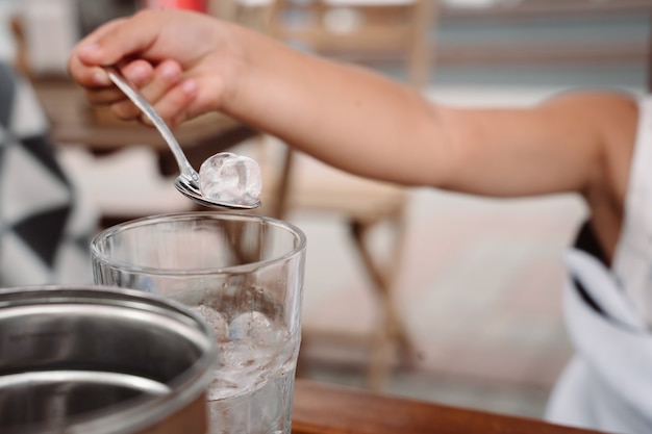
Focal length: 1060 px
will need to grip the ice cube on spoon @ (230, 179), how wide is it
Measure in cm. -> 2.5 cm
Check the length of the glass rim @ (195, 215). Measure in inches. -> 3.1 in
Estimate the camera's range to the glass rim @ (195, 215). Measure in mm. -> 417 mm
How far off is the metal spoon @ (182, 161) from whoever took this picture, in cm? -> 47.5 cm
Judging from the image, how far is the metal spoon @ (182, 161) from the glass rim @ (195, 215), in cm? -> 6.4 cm
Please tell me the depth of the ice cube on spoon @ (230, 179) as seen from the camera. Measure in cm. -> 42.8 cm
